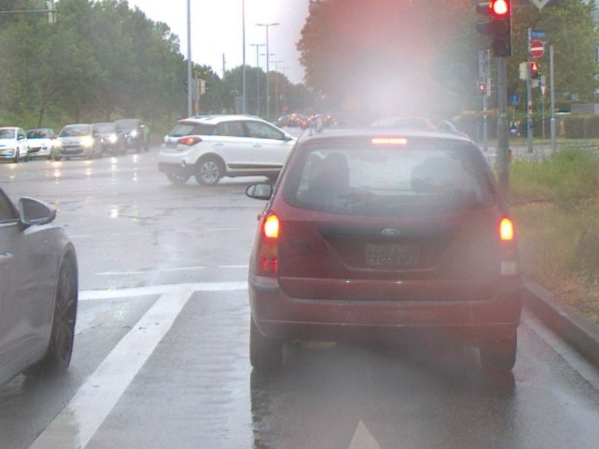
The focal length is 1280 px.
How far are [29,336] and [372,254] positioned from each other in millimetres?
1929

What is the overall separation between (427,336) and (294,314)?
0.76m

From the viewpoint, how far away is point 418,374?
7393 millimetres

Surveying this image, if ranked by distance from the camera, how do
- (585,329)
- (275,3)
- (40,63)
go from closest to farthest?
(275,3)
(585,329)
(40,63)

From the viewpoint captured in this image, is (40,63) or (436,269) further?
(40,63)

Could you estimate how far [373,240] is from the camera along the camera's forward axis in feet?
24.1

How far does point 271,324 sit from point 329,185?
829 mm

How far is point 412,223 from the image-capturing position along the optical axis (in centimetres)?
728

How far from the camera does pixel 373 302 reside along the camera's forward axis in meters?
7.32

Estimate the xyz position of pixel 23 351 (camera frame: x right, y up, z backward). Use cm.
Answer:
(-140, -61, -665)

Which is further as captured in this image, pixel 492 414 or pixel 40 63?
pixel 40 63

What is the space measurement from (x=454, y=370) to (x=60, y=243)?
7.68 ft

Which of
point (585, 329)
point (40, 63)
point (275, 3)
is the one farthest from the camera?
point (40, 63)

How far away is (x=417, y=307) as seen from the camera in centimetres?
725

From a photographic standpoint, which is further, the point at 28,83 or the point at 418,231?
the point at 28,83

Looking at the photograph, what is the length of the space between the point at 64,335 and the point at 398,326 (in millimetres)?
2020

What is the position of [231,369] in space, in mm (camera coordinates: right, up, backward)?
(-423, -856, -8103)

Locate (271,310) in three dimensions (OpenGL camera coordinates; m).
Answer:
(-0.16, -0.46, -7.33)

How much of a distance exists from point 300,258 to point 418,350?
833 mm

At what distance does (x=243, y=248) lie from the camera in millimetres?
7374

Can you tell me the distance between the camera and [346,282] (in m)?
7.31

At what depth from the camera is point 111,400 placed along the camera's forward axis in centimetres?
722

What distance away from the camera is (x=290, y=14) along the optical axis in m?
7.43
